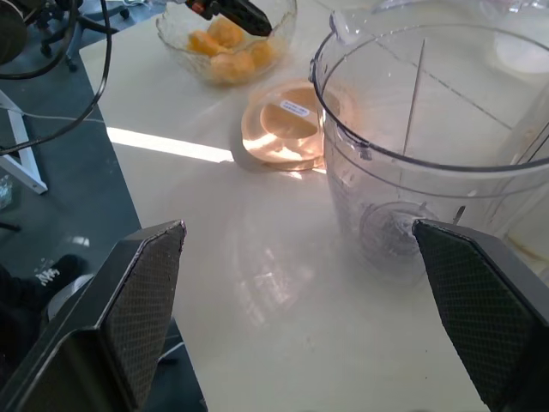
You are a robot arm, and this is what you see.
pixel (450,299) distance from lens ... 3.2 inches
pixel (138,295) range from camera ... 2.7 inches
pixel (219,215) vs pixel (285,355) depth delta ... 3.5 inches
